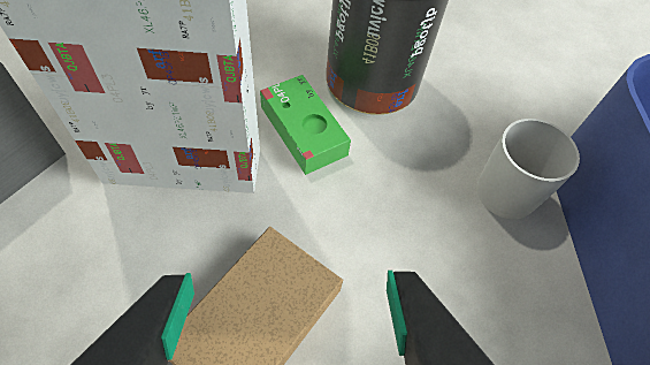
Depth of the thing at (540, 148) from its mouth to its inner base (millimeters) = 39
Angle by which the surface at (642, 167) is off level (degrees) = 90
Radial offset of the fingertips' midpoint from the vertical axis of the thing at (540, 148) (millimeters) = 161
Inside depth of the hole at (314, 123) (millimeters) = 4
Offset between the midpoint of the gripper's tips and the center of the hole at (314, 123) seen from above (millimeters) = 130
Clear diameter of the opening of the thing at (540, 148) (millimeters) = 38
